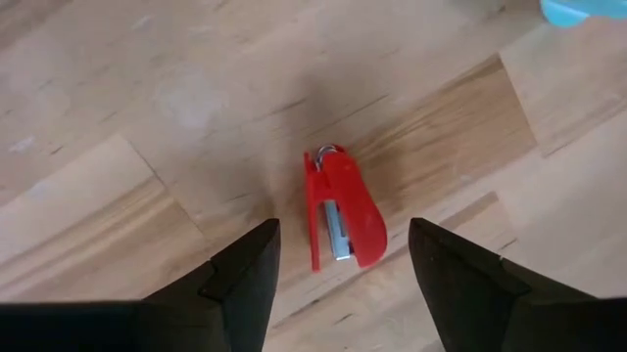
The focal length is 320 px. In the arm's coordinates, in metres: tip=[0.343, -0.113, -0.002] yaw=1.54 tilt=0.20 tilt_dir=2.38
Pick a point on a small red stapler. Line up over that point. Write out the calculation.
Small red stapler: at (343, 207)
Where the gripper would land: (349, 230)
Error right in the image ≈ -0.005 m
Error up in the image ≈ 0.012 m
Image right, in the arm's axes = (cos(yaw), sin(yaw)) = (cos(1.54), sin(1.54)) = (0.031, 1.000)
Image up, in the arm's axes = (-sin(yaw), cos(yaw)) = (-1.000, 0.031)
Move = error right × image right + error up × image up = -0.005 × (0.031, 1.000) + 0.012 × (-1.000, 0.031) = (-0.012, -0.005) m
New position = tip + move = (0.343, -0.113) + (-0.012, -0.005) = (0.331, -0.118) m
Distance to move = √((-0.012)² + (-0.005)²) = 0.013 m
Lined up before moving (within 0.02 m)? 0.013 < 0.02, so yes
